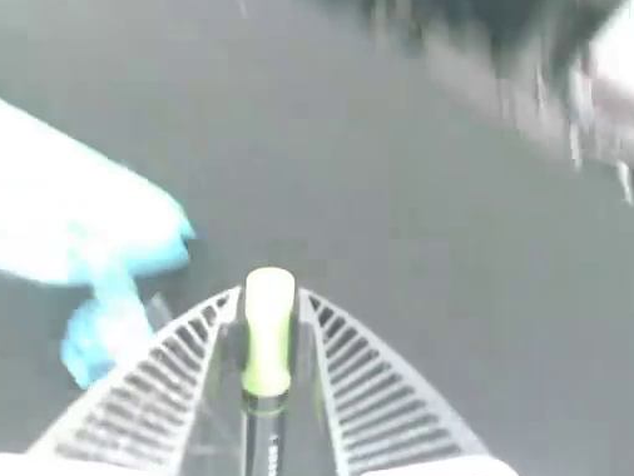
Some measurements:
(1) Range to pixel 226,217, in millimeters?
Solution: 363
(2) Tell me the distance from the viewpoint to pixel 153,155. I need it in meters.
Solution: 0.370
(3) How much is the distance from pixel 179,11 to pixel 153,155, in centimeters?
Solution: 13.6
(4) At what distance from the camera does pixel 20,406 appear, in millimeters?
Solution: 290
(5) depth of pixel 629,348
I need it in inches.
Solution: 14.9
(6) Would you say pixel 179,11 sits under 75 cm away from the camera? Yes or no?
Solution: yes
